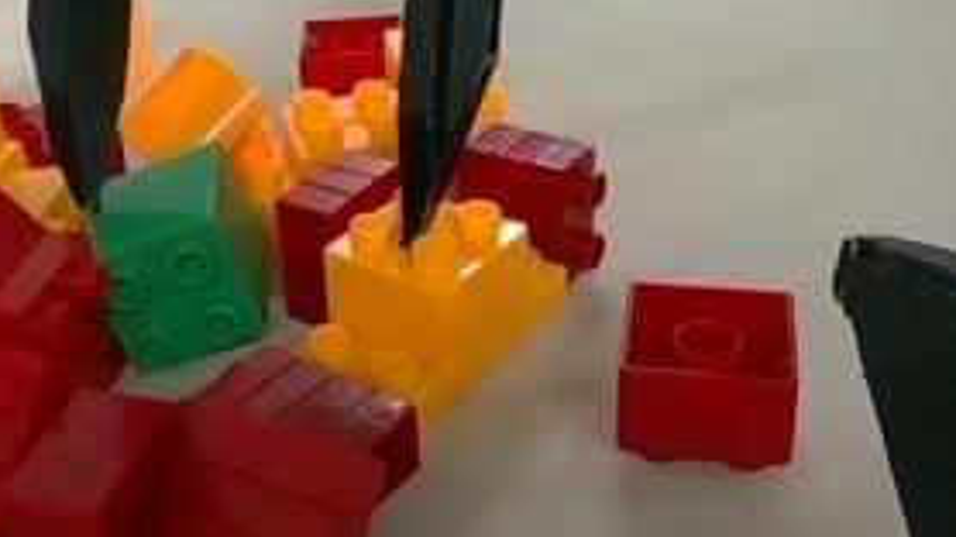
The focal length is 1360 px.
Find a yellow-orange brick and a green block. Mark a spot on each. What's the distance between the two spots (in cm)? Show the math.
Yellow-orange brick: pixel (438, 297), depth: about 26.1 cm
Green block: pixel (187, 263), depth: about 27.9 cm
Difference across the image: about 5.0 cm
Depth difference = 27.9 - 26.1 = 1.8 cm
Straight-line distance = sqrt(difference across the image^2 + depth difference^2) = sqrt(5.0^2 + 1.8^2) = 5.3 cm
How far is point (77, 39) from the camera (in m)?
0.290
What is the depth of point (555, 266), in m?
0.303
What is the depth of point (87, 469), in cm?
21.9
